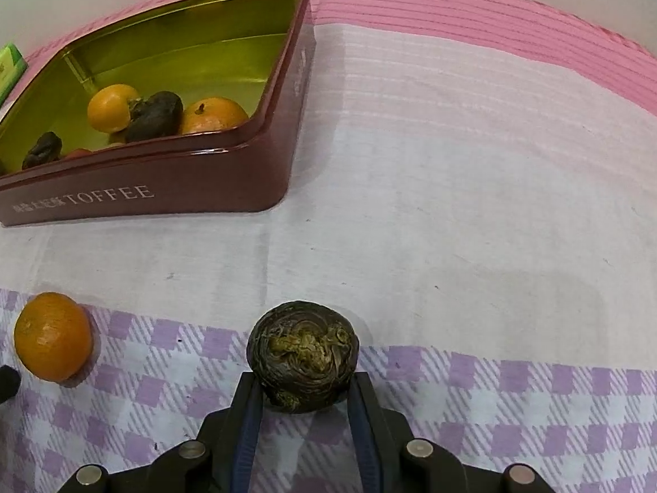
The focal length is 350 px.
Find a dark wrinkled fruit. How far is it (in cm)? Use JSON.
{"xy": [304, 348], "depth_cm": 11.0}
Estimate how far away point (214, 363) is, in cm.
13.7
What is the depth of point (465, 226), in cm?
14.5
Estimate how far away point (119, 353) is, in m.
0.14
